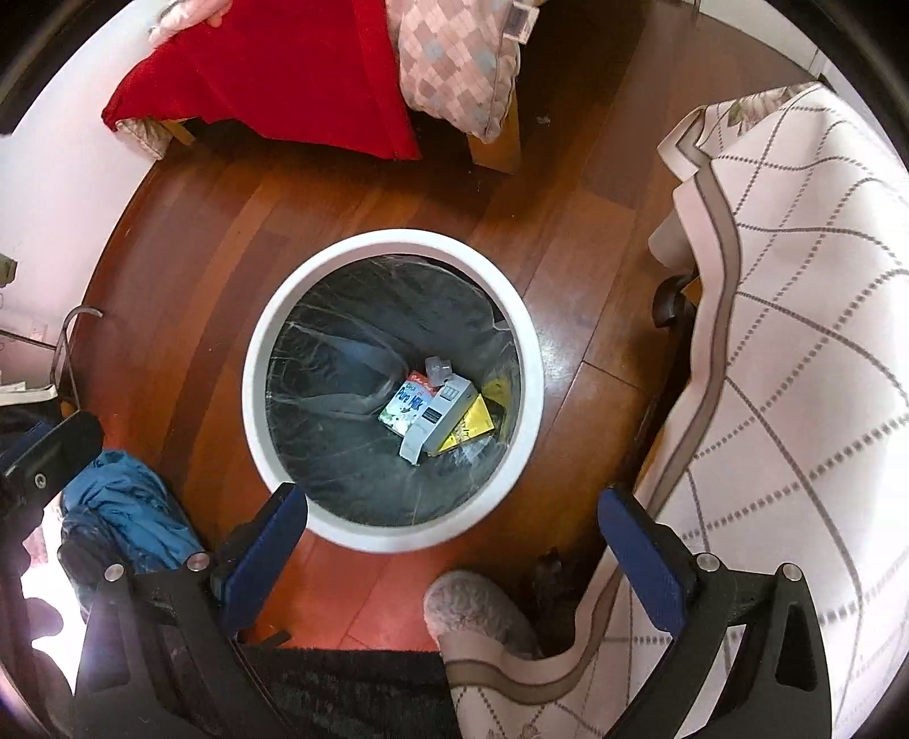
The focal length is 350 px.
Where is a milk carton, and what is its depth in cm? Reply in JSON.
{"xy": [407, 407], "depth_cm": 46.8}
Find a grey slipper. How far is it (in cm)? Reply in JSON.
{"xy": [478, 614], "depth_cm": 39.0}
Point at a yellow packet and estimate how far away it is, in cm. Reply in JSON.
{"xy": [472, 430], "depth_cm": 46.7}
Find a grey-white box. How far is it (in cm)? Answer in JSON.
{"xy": [441, 418], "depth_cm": 44.3}
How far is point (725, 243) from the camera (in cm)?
20.0
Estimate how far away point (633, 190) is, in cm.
50.9
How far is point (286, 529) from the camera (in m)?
0.090
